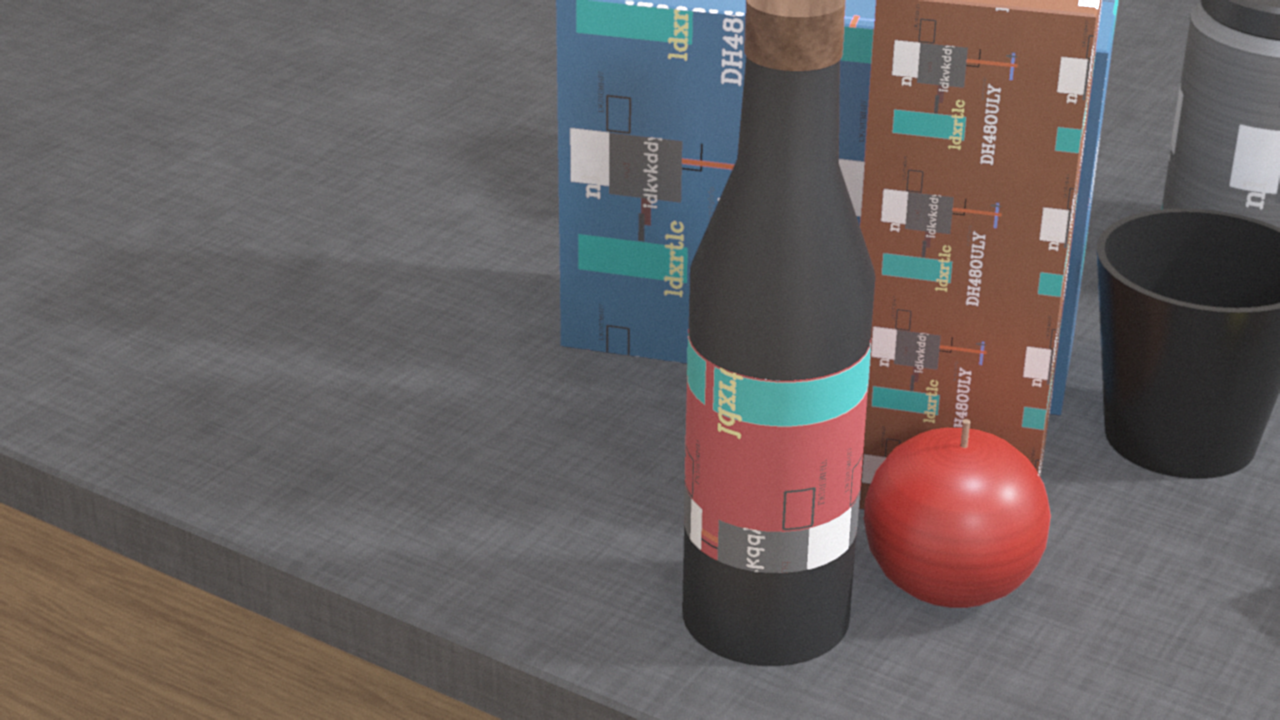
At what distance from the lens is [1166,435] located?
806 mm

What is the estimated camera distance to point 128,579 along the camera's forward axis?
1.952 meters

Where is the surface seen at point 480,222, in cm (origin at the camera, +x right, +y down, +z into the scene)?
(-7.7, -6.7, 100.5)

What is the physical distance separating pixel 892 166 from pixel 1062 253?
0.067 m

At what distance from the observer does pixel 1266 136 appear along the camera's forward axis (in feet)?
2.992

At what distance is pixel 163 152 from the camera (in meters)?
1.071

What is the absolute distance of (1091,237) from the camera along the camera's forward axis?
39.22 inches

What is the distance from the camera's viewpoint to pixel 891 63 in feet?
2.305

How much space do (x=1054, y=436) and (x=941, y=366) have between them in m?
0.109

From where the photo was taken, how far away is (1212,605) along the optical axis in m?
0.746

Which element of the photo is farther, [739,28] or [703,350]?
[739,28]

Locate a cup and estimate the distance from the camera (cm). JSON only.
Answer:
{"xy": [1184, 355], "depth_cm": 78.0}

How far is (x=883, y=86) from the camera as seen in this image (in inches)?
27.85

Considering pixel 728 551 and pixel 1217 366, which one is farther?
pixel 1217 366

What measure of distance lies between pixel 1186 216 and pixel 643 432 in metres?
0.236

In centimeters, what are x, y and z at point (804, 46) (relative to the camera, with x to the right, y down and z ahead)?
(4.9, -9.3, 61.4)

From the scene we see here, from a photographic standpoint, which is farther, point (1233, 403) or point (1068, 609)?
point (1233, 403)

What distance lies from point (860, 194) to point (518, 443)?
0.170 m
